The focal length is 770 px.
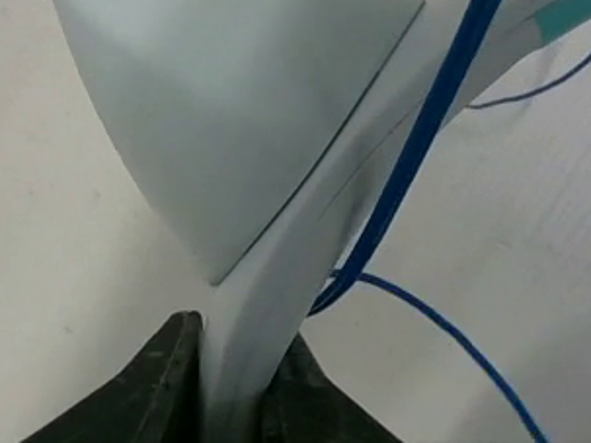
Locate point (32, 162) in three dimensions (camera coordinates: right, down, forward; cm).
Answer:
(-11.1, -2.5, 31.7)

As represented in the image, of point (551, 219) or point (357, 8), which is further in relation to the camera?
point (551, 219)

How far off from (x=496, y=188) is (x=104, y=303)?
173 millimetres

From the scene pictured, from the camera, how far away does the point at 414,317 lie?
1.079 ft

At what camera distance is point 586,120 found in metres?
0.323

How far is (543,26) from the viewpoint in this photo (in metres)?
0.095

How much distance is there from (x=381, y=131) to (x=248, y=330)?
0.032m

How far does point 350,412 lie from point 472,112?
0.243 m

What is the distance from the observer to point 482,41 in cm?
9.5

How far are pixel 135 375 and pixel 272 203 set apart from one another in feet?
0.113

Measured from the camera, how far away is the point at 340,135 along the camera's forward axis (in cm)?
10.0

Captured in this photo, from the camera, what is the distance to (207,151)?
104mm

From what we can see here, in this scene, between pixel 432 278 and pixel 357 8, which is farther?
pixel 432 278

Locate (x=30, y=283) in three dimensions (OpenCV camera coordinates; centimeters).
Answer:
(-11.4, 2.7, 32.2)

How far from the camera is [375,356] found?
1.083ft

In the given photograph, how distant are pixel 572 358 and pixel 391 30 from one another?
0.874ft

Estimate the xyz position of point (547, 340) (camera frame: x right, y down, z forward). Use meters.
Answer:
(0.109, 0.052, 0.332)

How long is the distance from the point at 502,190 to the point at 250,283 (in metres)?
0.242

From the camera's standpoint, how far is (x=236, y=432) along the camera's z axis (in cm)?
10.6

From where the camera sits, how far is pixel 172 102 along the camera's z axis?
0.342ft

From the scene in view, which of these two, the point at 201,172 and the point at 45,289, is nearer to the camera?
the point at 201,172
